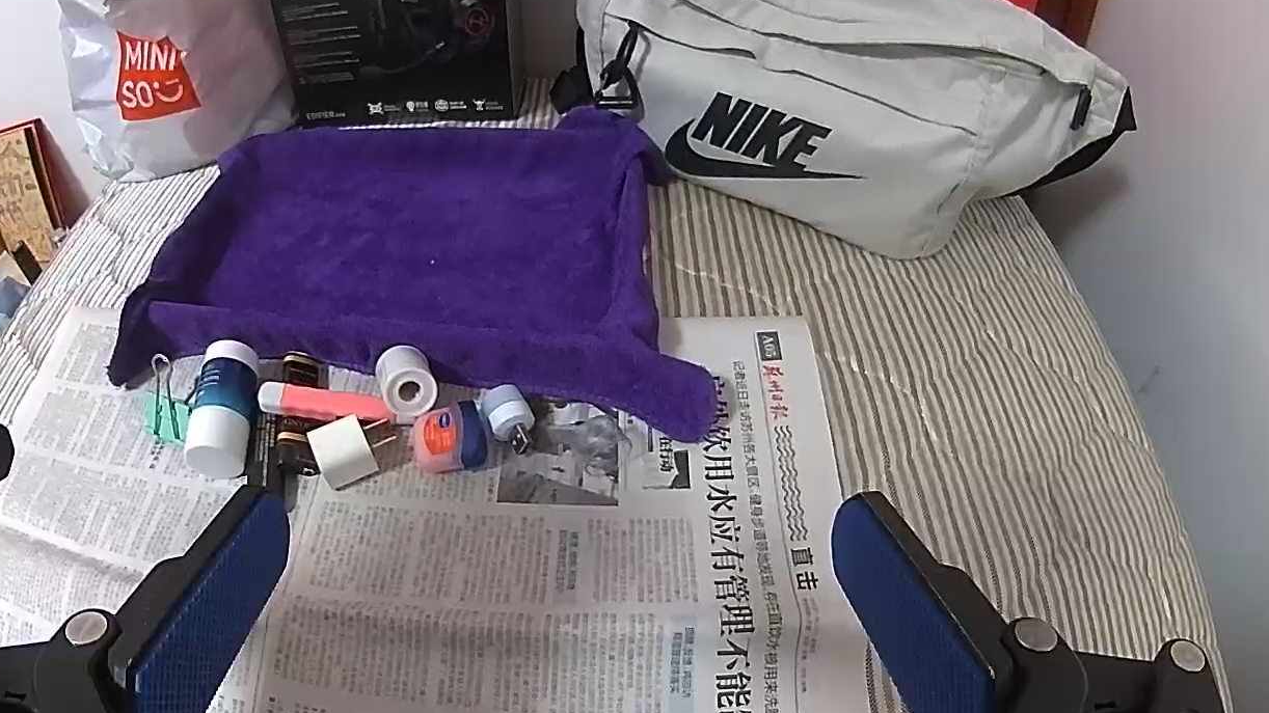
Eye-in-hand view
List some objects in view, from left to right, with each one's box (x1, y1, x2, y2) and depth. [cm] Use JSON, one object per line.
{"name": "purple towel", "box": [108, 109, 716, 441], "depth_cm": 42.6}
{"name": "green binder clip", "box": [144, 354, 190, 445], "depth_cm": 33.5}
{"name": "pink highlighter", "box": [258, 381, 395, 422], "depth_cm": 32.1}
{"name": "white tape roll", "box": [307, 416, 379, 489], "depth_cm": 30.3}
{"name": "white tape roll", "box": [376, 346, 439, 420], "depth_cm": 32.0}

